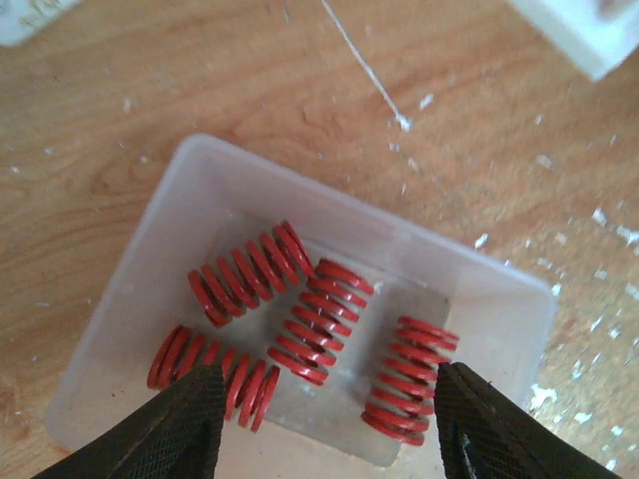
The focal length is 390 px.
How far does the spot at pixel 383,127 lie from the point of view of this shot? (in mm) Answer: Approximately 218 millimeters.
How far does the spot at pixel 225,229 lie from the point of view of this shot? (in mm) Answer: Approximately 200 millimeters.
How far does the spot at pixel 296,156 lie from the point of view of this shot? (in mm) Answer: Approximately 211 millimeters.
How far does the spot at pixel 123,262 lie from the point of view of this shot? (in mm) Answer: Approximately 127 millimeters.
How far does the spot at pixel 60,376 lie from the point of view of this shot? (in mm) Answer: Approximately 186 millimeters.
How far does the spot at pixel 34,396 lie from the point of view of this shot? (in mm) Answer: Approximately 184 millimeters.
